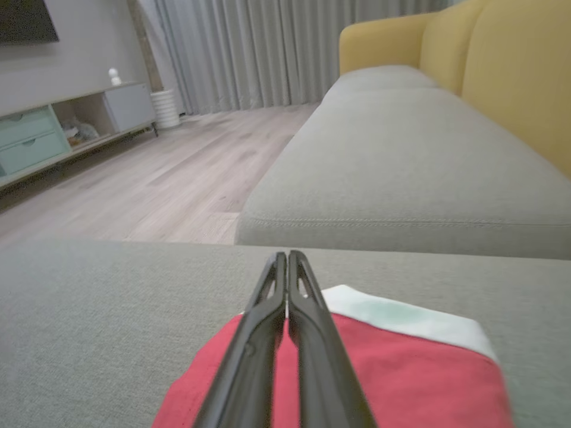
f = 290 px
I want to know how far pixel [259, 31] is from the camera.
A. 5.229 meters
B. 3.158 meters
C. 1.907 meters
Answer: B
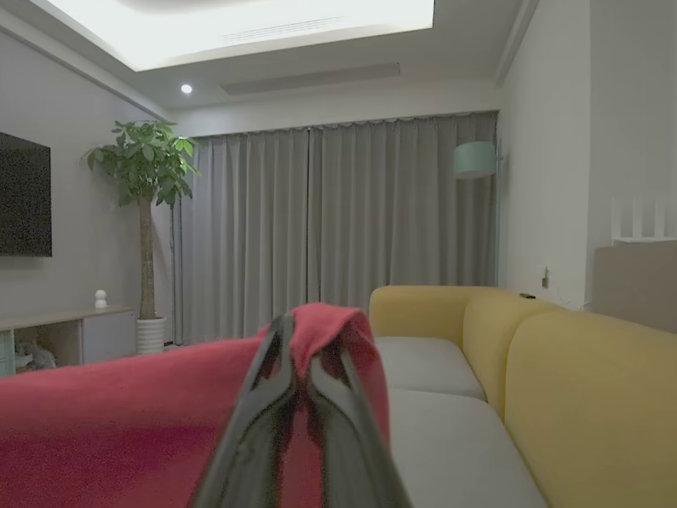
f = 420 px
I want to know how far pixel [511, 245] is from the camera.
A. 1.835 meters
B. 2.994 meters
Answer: B
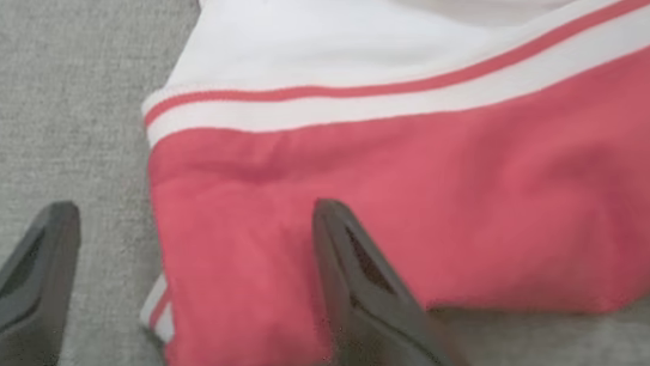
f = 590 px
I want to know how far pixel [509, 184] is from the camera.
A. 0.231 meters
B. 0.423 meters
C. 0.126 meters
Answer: C
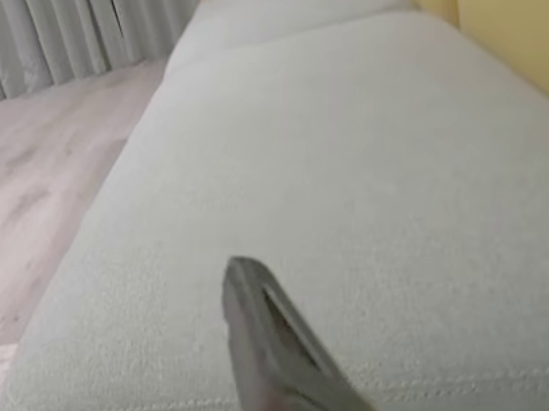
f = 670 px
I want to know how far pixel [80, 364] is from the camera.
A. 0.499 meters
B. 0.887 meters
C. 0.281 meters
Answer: A
